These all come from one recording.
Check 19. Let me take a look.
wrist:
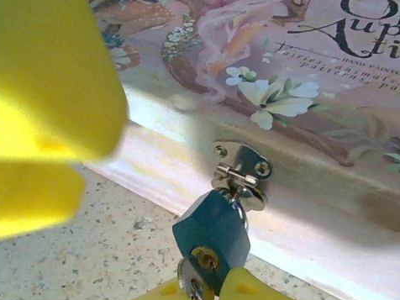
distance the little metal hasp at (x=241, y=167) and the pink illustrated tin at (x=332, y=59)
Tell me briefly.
About 6 cm.

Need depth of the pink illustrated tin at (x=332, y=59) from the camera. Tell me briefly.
Close to 13 cm.

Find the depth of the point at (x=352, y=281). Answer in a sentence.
The depth is 13 cm.

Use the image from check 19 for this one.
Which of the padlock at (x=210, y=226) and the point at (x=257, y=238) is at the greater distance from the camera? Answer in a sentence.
It's the point at (x=257, y=238).

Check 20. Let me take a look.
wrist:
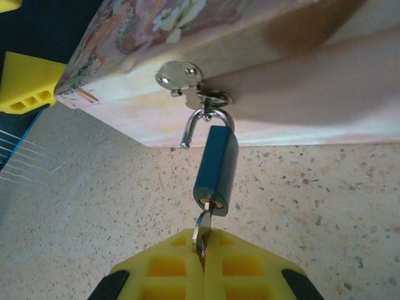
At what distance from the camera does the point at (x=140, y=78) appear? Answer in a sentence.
That's 11 cm.

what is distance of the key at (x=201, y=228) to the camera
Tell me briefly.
Somewhere near 8 cm.

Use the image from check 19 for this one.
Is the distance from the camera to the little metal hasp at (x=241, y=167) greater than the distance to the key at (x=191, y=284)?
yes

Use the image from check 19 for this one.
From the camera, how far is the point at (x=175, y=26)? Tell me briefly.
Depth: 15 cm.

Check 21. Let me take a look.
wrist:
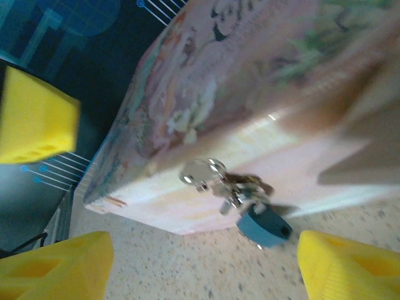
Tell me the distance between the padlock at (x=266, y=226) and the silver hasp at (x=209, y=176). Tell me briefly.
~5 cm

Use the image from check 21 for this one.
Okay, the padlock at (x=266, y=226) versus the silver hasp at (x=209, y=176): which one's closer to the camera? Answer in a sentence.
The nearer one is the silver hasp.

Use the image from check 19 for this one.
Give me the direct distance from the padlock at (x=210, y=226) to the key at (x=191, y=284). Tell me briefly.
~2 cm

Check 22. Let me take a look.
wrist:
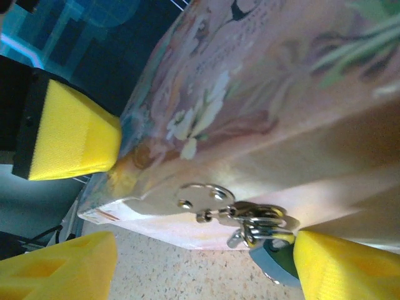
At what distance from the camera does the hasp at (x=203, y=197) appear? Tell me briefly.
Roughly 7 cm.

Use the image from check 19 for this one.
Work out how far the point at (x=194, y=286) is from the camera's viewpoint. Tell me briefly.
About 8 cm.

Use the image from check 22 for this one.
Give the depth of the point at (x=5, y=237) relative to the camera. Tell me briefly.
About 40 cm.

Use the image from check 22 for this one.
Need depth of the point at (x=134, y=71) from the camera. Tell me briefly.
Around 63 cm.

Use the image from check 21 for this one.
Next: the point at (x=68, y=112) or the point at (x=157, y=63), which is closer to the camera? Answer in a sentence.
It looks like the point at (x=68, y=112) is nearer.

